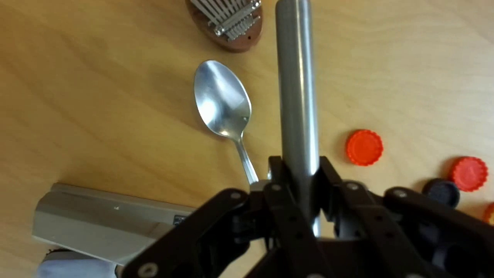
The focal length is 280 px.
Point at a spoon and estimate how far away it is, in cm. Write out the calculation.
Pixel: (221, 98)
Edges: (210, 130), (251, 113)
Size in the image = sqrt((251 - 210)^2 + (130 - 113)^2) = 44 px
Physical size ≈ 3.7 cm
Distance = focal length * physical size / size in the image = 280 * 3.7 / 44 = 23.5 cm
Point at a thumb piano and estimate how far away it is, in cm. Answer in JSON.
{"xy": [236, 23], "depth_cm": 21.8}
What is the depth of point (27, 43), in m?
0.222
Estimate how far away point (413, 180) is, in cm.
25.6
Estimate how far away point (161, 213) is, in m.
0.237
